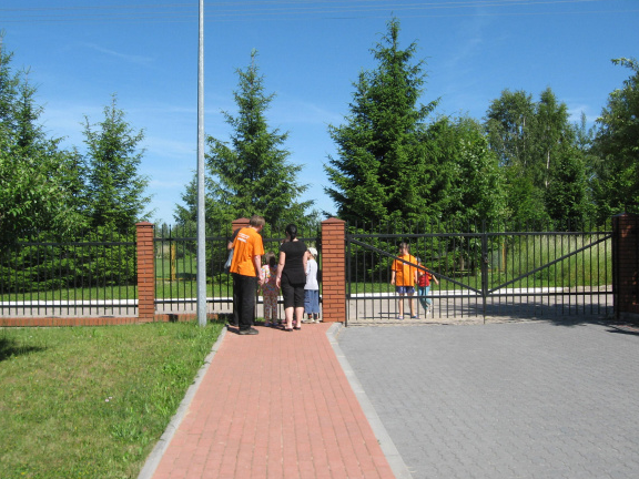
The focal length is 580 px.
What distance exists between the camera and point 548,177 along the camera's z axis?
47.9 metres

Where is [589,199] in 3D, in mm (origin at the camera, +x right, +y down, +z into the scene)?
(19457, -2917, 42001)

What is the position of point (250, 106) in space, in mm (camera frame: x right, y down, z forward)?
(-3230, -6172, 26909)

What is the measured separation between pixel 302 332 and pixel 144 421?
5.22 m

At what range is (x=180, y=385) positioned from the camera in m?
6.56

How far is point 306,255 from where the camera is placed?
37.1ft

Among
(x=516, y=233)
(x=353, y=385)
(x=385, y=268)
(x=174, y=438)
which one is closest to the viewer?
(x=174, y=438)

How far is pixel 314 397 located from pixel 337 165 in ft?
66.5

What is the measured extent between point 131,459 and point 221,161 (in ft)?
76.8

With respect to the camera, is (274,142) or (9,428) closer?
(9,428)

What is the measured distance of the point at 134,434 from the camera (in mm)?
4975

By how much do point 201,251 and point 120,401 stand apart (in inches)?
209

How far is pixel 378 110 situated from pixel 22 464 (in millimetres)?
23296

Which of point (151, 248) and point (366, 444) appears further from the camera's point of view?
point (151, 248)

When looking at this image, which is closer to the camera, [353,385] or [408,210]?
[353,385]

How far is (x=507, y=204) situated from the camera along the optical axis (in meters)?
32.7

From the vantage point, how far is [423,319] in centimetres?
1270

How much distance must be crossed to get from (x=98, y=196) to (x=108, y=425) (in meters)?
21.6

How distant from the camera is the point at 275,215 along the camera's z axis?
26.9m

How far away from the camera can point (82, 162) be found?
82.5 feet

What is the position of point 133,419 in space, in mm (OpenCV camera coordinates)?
(-1740, 1688, 5387)

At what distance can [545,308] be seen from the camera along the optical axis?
15087mm

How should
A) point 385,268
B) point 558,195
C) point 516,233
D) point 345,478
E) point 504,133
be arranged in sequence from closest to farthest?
point 345,478 → point 516,233 → point 385,268 → point 558,195 → point 504,133
